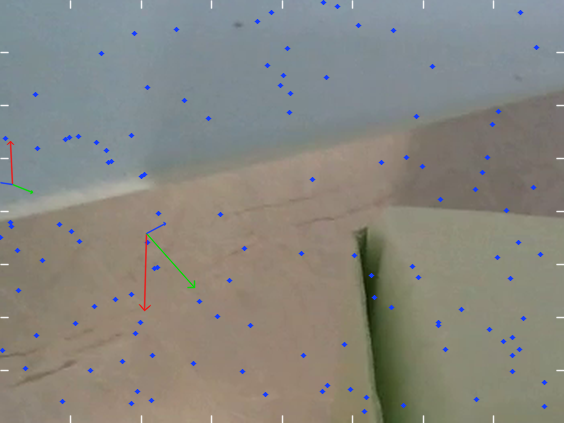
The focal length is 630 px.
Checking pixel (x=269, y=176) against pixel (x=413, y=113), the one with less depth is pixel (x=413, y=113).
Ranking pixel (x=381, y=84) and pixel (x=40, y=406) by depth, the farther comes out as pixel (x=40, y=406).
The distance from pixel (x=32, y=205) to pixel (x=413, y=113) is 1.9 in.
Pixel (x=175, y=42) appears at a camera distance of 2.7 in.
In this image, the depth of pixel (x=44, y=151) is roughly 2.5 in.
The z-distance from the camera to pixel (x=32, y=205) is 2.6 in.
